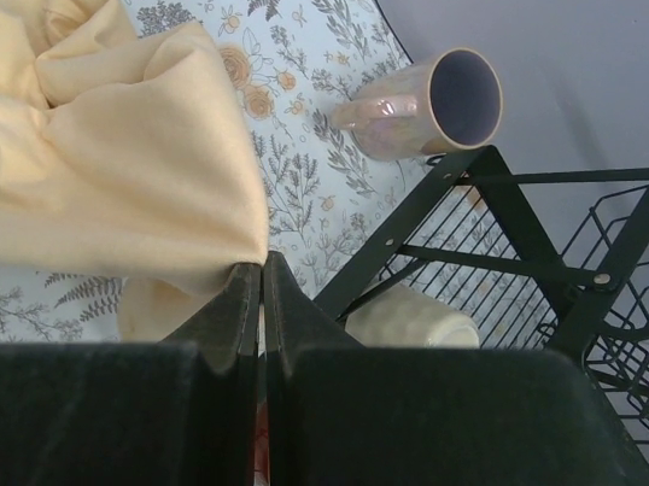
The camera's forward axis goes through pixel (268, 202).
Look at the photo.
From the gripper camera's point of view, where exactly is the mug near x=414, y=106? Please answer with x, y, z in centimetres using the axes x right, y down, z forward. (11.9, -7.8, 38.7)
